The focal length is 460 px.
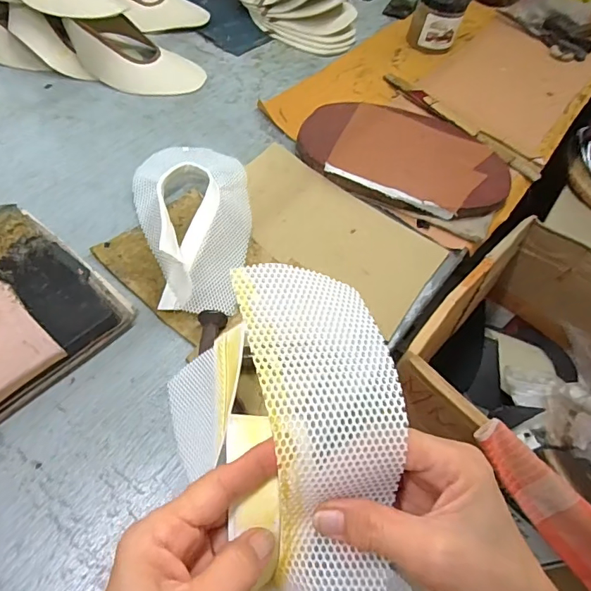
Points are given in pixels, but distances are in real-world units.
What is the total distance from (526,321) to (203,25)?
80.0 centimetres

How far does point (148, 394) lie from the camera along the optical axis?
0.452m

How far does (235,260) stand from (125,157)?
24.2 cm

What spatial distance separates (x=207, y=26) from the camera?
2.854 ft

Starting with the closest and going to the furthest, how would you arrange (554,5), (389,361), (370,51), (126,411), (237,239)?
(389,361) < (126,411) < (237,239) < (370,51) < (554,5)

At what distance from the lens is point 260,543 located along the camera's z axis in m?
0.249

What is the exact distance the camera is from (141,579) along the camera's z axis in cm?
21.0

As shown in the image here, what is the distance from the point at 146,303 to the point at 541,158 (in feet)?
2.168

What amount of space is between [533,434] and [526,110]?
571 mm

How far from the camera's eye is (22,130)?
0.637 m

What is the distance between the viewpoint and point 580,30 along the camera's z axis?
41.86 inches

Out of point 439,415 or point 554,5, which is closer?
point 439,415

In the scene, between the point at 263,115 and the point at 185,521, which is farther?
the point at 263,115

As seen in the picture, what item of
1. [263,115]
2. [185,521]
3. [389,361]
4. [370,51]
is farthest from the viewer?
[370,51]

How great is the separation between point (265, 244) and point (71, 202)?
25.7cm

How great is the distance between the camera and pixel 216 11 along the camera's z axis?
2.984 feet

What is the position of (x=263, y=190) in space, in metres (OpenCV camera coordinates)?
(-0.044, -0.144, 0.622)

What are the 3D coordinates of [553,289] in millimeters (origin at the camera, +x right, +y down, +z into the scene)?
(397, -10, 739)

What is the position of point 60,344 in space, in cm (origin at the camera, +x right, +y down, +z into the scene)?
(-22.2, 4.5, 42.5)

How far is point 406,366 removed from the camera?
0.503 m

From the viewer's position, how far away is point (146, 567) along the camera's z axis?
0.699ft

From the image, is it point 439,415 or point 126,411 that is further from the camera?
point 439,415

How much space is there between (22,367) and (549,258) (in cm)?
70.5
